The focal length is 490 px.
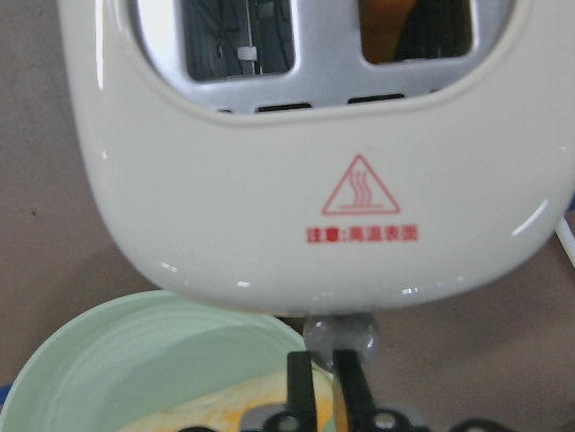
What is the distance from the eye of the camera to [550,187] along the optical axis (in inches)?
4.44

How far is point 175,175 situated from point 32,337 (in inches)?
8.74

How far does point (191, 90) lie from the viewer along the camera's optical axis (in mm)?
116

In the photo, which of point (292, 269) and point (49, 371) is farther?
point (49, 371)

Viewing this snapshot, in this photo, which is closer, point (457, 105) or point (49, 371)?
point (457, 105)

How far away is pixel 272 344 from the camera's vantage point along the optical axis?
270 mm

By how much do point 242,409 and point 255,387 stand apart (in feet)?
0.05

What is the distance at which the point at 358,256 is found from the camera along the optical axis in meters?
0.11

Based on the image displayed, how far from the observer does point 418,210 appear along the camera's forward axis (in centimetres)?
11.1

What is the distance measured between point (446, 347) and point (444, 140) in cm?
19.4

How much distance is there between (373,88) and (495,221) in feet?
0.14

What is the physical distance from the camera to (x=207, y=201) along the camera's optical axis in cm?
11.5

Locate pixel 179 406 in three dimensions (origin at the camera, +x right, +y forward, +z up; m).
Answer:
(-0.059, 0.268, -0.103)

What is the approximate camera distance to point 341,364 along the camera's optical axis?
0.15 metres

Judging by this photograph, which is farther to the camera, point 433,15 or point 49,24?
point 49,24

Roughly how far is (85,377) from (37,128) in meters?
0.14

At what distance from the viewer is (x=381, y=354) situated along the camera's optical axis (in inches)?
10.83

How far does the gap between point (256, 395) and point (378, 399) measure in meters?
0.07

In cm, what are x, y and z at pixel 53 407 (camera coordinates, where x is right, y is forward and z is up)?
(-13.2, 27.7, -10.7)

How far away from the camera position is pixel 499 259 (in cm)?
11.6

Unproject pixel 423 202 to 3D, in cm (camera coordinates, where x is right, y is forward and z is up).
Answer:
(3.1, 11.1, 0.3)
